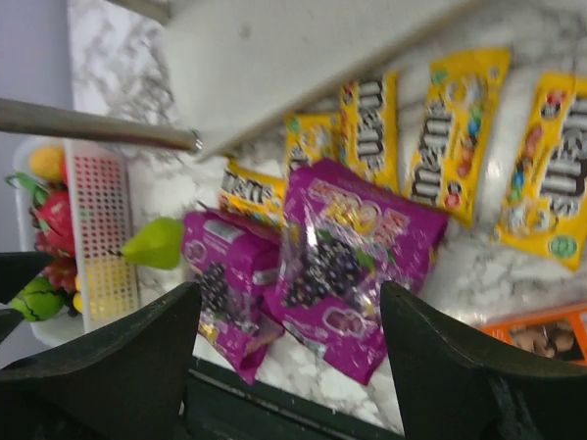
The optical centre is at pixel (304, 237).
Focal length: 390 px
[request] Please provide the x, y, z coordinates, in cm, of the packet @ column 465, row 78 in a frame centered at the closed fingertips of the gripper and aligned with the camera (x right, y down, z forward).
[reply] (12.9, -14.0, 14.1)
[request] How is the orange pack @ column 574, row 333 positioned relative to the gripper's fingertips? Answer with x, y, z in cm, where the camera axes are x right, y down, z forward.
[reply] (18.7, 4.5, 10.5)
